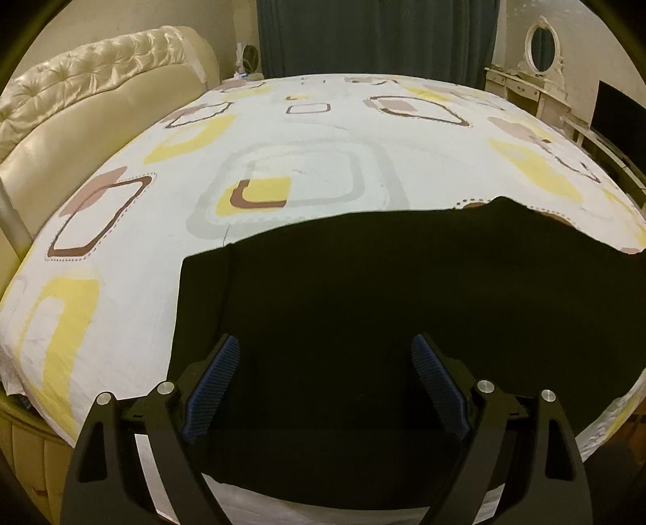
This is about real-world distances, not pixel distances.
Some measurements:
The vector from the point at (361, 103) to the point at (114, 265) has a length of 64 cm.
The segment joining the point at (282, 446) and the point at (401, 265) has a length of 13 cm.
The offset in depth of the point at (389, 117) relative to the point at (401, 265) is 29 cm.
